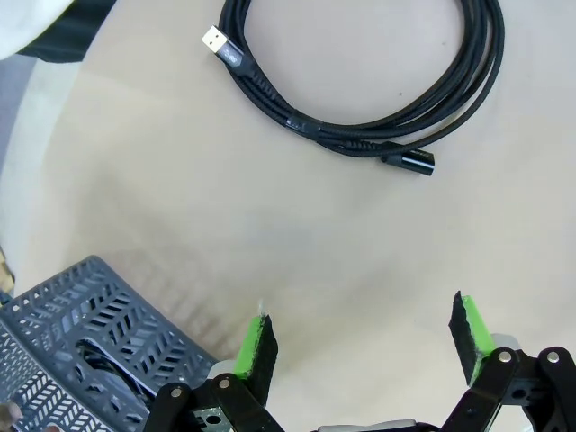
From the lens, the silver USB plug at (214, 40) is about 170 mm away.
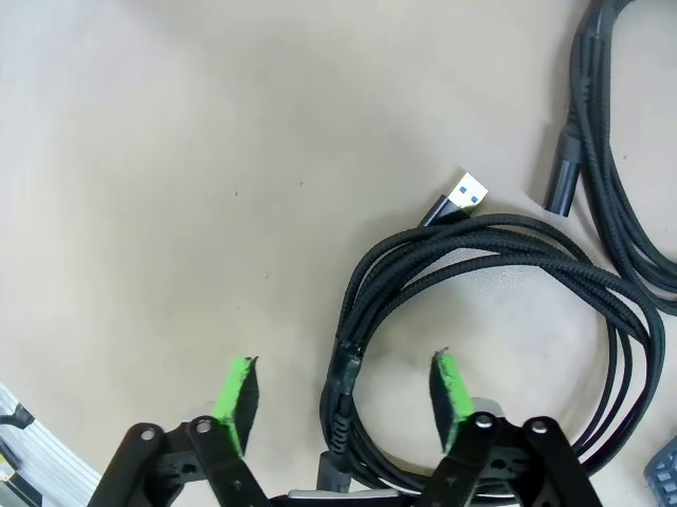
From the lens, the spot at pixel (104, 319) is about 169 mm away.
